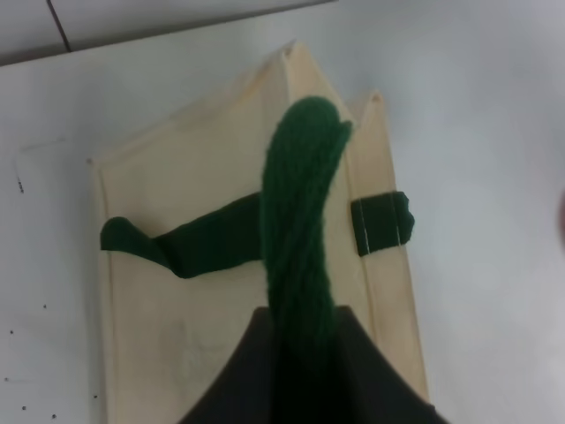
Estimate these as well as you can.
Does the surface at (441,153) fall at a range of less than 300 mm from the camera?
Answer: Nope.
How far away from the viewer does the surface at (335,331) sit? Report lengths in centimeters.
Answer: ~10.5 cm.
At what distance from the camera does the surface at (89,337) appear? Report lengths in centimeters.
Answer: ~43.8 cm.
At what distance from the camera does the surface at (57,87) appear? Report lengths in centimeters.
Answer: ~48.0 cm.
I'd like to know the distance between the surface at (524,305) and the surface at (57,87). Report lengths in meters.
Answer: ~0.461 m.
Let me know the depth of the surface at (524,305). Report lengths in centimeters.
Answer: ~48.8 cm.
